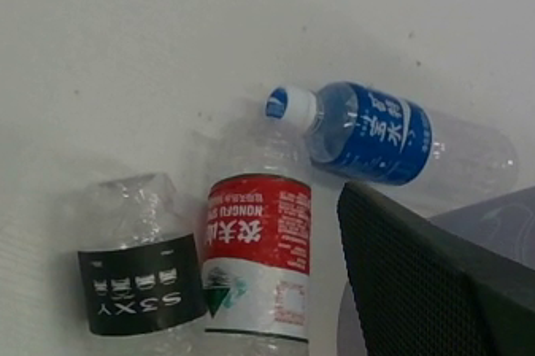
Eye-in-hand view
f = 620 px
Query: Answer false or true: the blue-capped bottle at (x=369, y=134) is to the right of the black-labelled bottle at (x=140, y=267).
Result: true
Query: Rotate the picture 90 degrees clockwise. Does the black-labelled bottle at (x=140, y=267) end up above or below the blue-capped bottle at (x=369, y=134)?
Result: above
Query: Reading the image line by line, starting at the top like a page of text, which of the black-labelled bottle at (x=140, y=267) or the blue-capped bottle at (x=369, y=134) comes earlier?
Result: the blue-capped bottle
Query: Starting a slow downward pan at the top of the picture, which would a viewer see before the other: the blue-capped bottle at (x=369, y=134) or the black-labelled bottle at (x=140, y=267)?
Result: the blue-capped bottle
